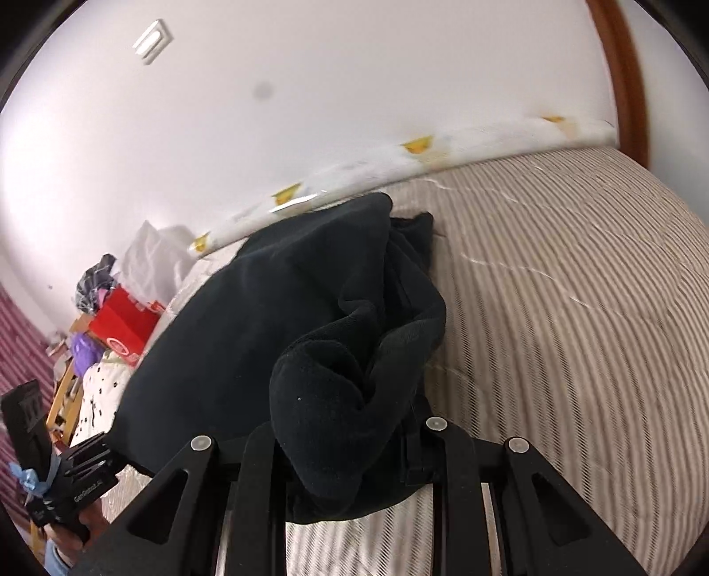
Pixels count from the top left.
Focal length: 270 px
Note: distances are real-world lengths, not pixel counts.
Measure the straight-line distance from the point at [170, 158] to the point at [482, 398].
I get 0.637 m.
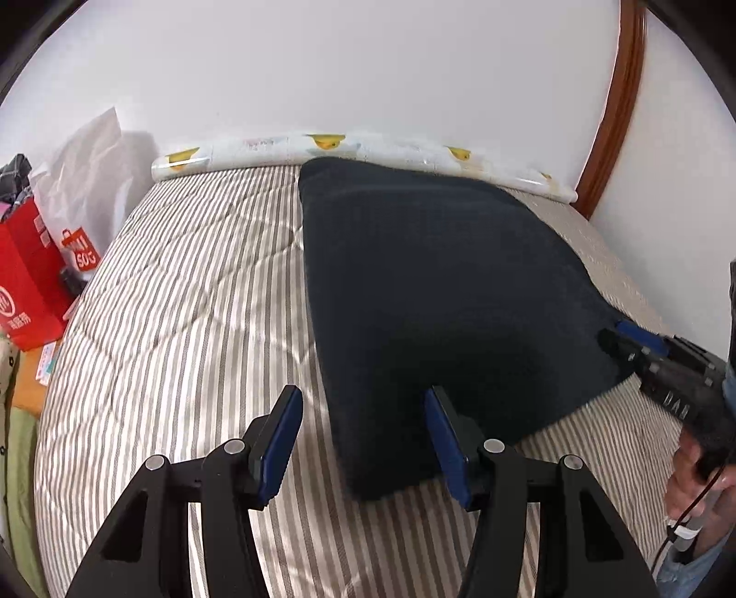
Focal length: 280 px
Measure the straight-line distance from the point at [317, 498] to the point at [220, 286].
I get 0.180 m.
